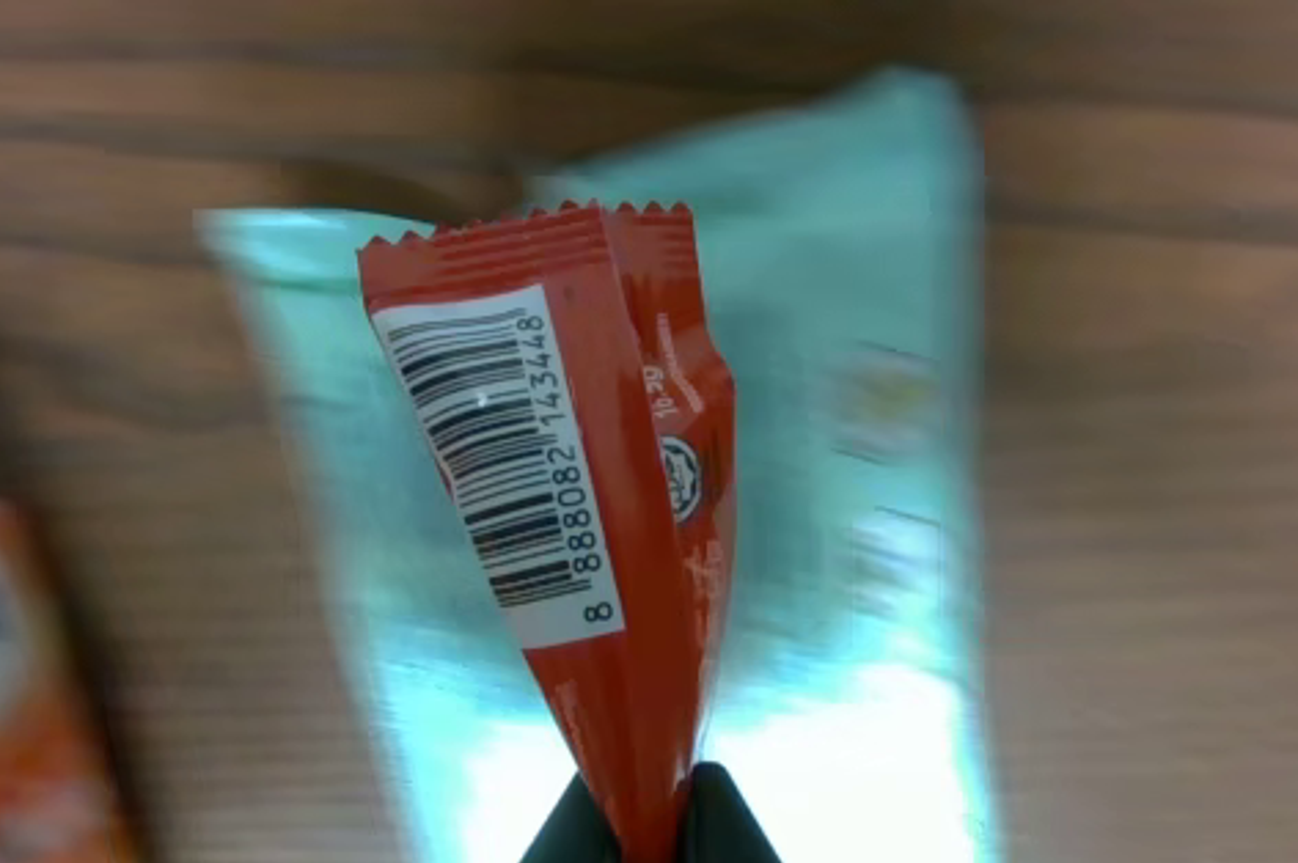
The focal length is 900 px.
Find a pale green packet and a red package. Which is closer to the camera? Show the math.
Pale green packet: pixel (831, 188), depth ≈ 11.0 cm
Red package: pixel (543, 339), depth ≈ 7.8 cm
Comparison: 7.8 < 11.0
Closer: red package
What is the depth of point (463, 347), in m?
0.08
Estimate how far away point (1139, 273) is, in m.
0.11
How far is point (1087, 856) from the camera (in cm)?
13.4
